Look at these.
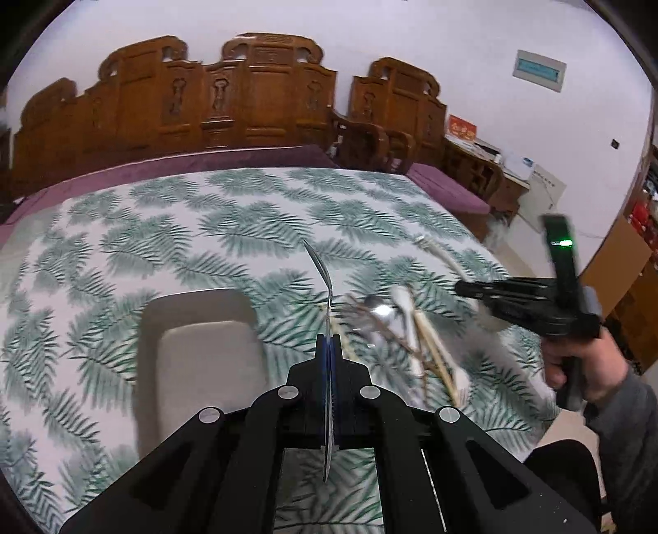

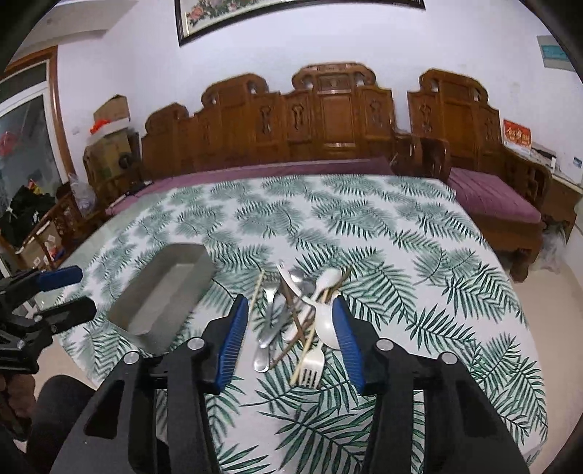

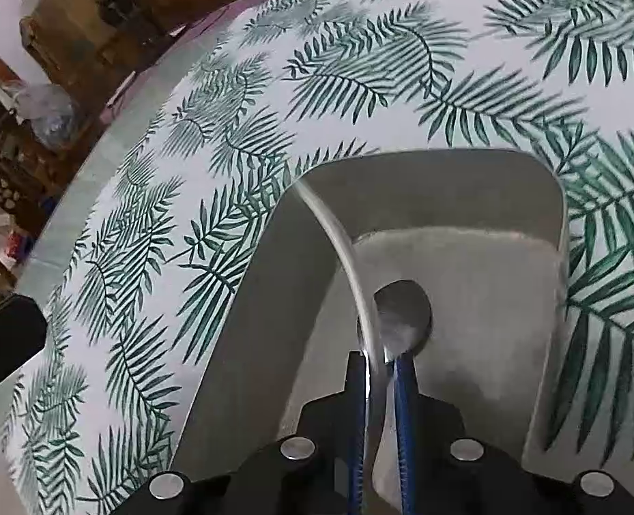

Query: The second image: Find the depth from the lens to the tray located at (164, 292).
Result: 0.370 m.
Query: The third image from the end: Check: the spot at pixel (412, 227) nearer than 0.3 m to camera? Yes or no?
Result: No.
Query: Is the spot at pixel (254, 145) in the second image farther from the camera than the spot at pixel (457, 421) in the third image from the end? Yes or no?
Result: Yes.
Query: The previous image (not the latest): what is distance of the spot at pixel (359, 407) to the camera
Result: 0.186 m.
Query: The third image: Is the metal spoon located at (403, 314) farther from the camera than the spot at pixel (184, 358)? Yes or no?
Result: No.
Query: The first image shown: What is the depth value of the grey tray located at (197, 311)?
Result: 0.251 m.
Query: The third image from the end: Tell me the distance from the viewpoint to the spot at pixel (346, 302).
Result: 0.338 m.
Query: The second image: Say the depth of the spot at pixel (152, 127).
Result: 1.539 m.
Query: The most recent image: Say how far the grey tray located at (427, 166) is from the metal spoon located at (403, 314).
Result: 0.065 m.
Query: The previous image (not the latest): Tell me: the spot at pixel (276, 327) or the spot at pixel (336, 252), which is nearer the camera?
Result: The spot at pixel (276, 327).
